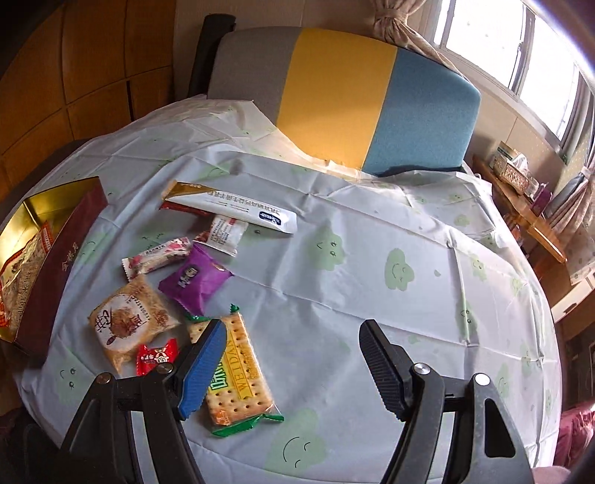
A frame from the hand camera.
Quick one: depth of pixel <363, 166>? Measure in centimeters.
Close to 80 centimeters.
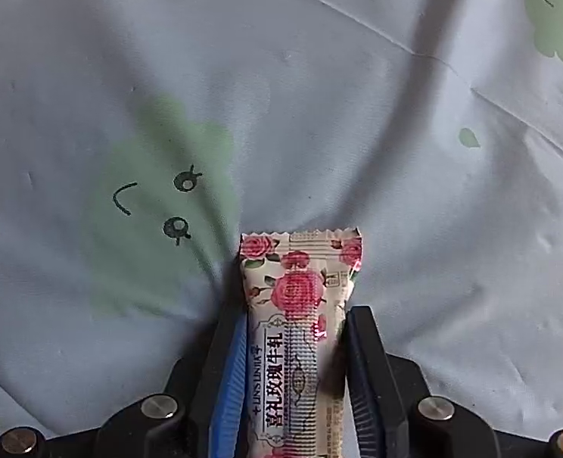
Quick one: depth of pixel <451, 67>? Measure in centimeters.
Close to 15 centimeters.
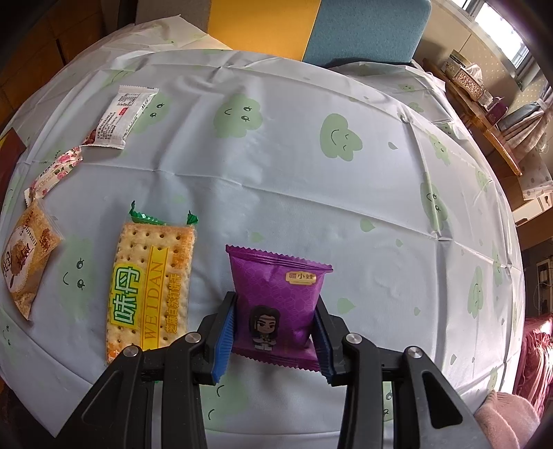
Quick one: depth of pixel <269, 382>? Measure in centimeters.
Close to 11 centimeters.
